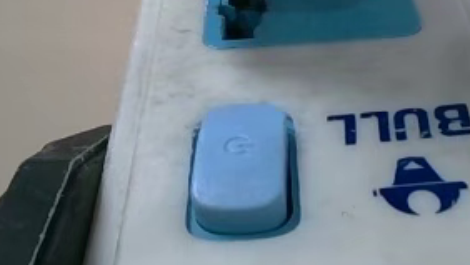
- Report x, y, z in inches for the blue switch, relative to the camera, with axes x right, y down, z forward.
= [-0.1, 0.4, 2.7]
